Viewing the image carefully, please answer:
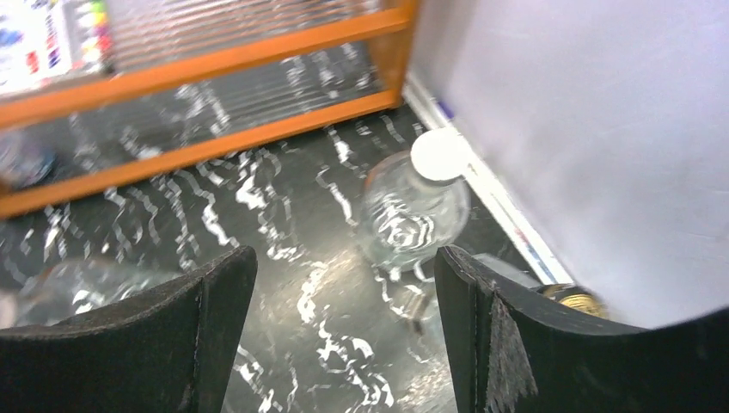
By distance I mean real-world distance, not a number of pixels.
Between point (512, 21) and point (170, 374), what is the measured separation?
0.37 metres

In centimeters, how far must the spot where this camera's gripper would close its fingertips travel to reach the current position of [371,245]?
21.8

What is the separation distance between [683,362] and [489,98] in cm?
42.1

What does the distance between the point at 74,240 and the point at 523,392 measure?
1.674ft

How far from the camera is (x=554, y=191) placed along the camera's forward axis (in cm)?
40.8

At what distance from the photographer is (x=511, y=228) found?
45.5 centimetres

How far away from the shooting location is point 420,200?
10.09 inches

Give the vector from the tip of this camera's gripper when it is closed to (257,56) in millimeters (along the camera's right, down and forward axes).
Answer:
(-85, -150, 170)

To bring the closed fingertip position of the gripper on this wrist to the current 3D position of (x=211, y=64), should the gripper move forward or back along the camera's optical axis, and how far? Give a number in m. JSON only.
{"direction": "forward", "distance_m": 0.164}

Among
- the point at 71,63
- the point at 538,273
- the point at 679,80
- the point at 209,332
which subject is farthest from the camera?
the point at 538,273

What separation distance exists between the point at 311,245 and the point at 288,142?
0.14 meters

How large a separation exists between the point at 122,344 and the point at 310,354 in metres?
0.36

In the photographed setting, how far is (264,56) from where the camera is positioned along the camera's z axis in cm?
32.0

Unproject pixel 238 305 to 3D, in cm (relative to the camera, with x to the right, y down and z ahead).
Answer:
(-4.4, 3.3, 12.9)

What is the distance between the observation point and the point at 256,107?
1.553 ft

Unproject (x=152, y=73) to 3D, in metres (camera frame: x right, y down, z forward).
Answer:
(-0.177, -0.114, 0.308)

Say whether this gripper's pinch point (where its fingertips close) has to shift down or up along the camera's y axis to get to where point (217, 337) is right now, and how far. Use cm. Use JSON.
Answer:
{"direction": "down", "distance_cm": 2.0}

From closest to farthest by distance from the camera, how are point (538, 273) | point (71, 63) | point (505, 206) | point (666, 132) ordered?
1. point (666, 132)
2. point (71, 63)
3. point (538, 273)
4. point (505, 206)

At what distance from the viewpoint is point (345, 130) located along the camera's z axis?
0.47 meters

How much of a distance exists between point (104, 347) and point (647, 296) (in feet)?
1.48

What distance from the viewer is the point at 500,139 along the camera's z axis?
445 millimetres

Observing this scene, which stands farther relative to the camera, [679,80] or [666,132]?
[666,132]

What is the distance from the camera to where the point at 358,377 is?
0.40 metres

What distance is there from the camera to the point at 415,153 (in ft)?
0.71

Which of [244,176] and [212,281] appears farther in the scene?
[244,176]

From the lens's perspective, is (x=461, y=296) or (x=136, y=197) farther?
(x=136, y=197)

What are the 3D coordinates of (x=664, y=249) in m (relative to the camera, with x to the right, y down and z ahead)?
(0.258, 0.033, 0.317)
